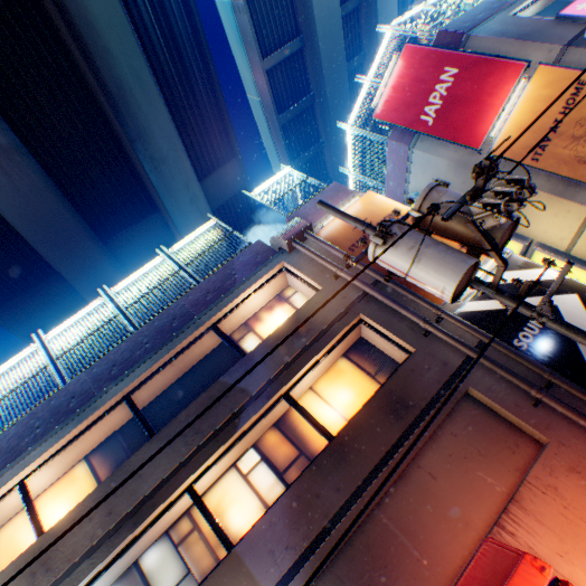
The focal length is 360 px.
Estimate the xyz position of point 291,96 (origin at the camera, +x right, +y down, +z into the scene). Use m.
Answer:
(-0.10, -13.17, 24.75)

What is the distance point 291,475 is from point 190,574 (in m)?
2.76

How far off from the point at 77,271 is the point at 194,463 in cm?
1643

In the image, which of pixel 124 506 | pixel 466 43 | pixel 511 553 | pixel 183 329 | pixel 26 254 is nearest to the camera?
pixel 511 553

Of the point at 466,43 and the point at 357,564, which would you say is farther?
the point at 466,43

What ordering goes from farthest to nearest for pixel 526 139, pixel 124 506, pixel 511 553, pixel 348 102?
pixel 348 102 > pixel 526 139 > pixel 124 506 > pixel 511 553

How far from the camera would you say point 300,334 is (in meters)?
9.10

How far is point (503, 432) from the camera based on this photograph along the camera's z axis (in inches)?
282

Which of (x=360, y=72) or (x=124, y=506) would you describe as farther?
(x=360, y=72)

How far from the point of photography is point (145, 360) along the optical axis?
30.8ft

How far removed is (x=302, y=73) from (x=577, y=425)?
24.8m

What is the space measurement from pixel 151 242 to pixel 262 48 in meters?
13.4

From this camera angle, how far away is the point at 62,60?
16.4 m

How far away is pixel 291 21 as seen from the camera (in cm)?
2195

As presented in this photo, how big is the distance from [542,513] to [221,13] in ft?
85.9

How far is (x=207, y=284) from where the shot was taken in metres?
10.8

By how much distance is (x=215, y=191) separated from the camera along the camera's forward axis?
82.5 ft

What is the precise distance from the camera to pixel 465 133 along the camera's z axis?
12014 mm

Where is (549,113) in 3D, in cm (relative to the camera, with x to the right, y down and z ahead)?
(747, -519, 1062)

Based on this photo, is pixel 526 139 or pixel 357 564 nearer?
pixel 357 564

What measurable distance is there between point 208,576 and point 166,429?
3.03 metres

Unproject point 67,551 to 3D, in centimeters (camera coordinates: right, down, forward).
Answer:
(-442, 510, 682)

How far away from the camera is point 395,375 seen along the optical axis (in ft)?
26.3
